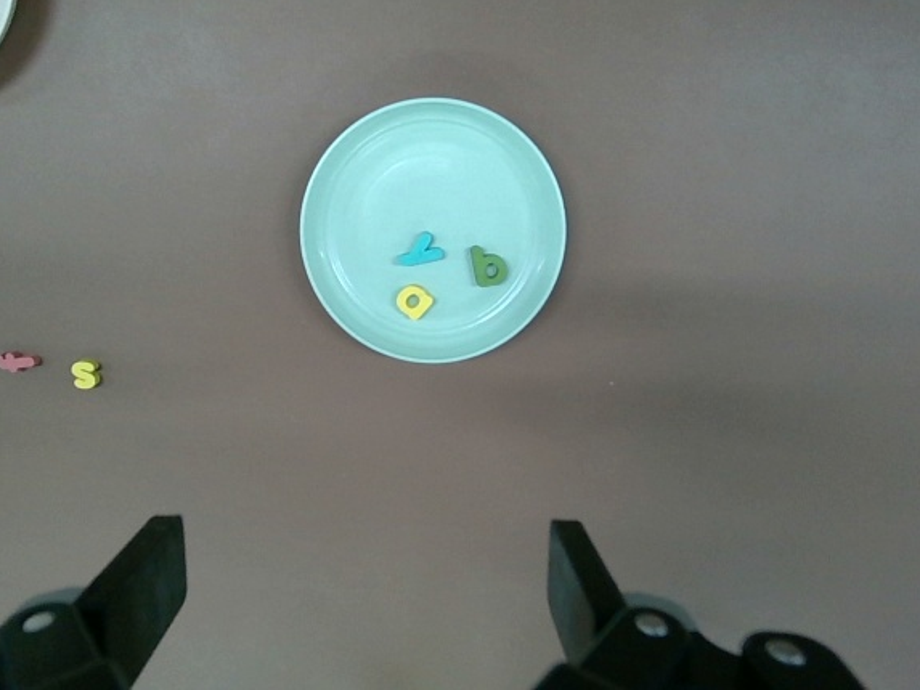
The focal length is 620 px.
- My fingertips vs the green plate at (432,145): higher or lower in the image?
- In the image, the fingertips appear lower than the green plate at (432,145).
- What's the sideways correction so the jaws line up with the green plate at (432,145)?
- Centering the tool tip on the green plate at (432,145) calls for a sideways translation of 0.028m right.
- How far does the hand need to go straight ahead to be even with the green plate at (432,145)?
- The axial distance from the jaws to the green plate at (432,145) is 0.322m.
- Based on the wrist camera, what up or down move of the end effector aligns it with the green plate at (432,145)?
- Seen from the wrist camera, the green plate at (432,145) sits off the gripper axis vertically, at 0.146m up.
